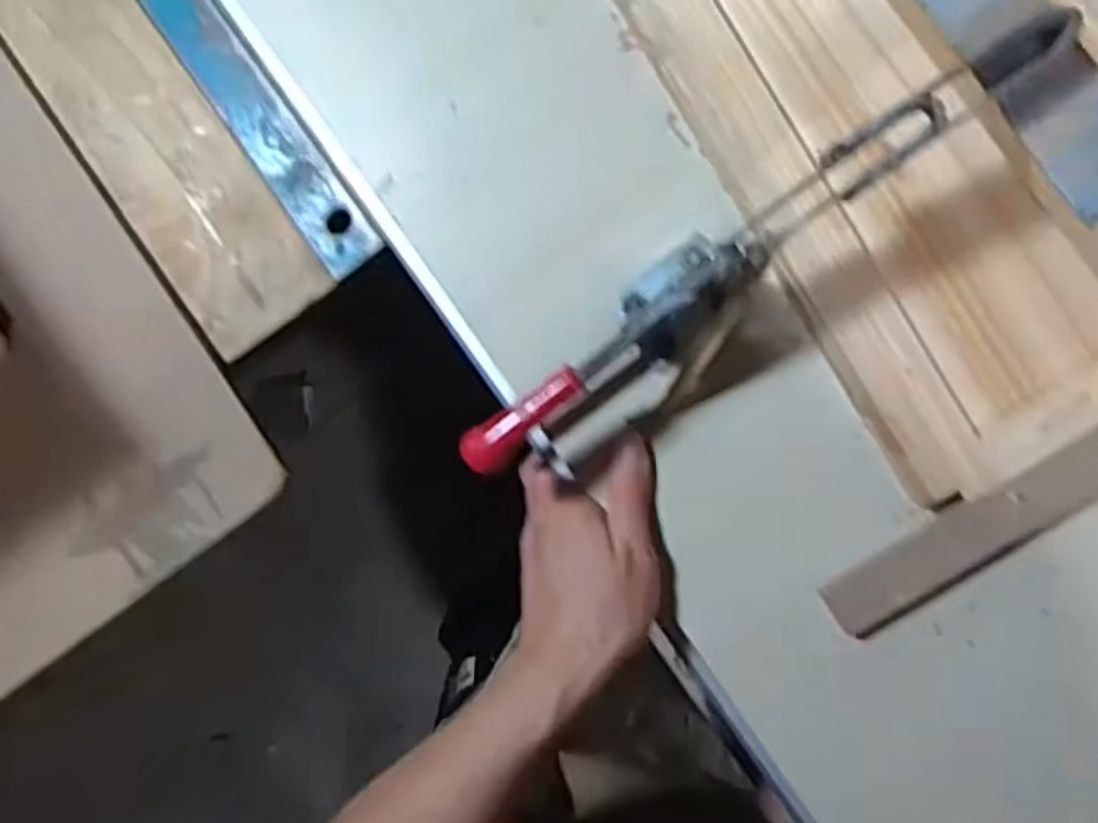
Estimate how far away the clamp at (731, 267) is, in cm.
47.0
